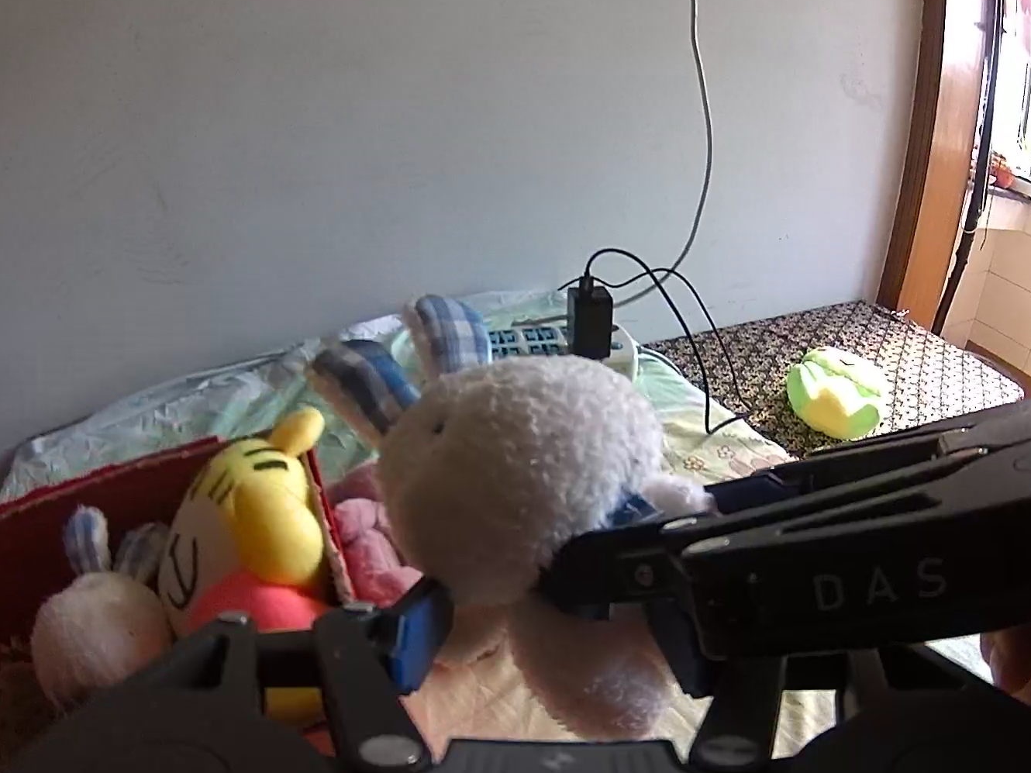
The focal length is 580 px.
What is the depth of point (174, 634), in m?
0.21
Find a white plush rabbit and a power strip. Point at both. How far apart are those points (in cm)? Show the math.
White plush rabbit: at (516, 456), depth ≈ 12.1 cm
Power strip: at (525, 340), depth ≈ 58.5 cm
Difference across the image ≈ 11.1 cm
Depth difference = 58.5 − 12.1 = 46.4 cm
Distance = √(difference across the image² + depth difference²) = √(11.1² + 46.4²) = 47.7 cm
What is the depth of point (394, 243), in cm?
64.6
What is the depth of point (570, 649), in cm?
12.8
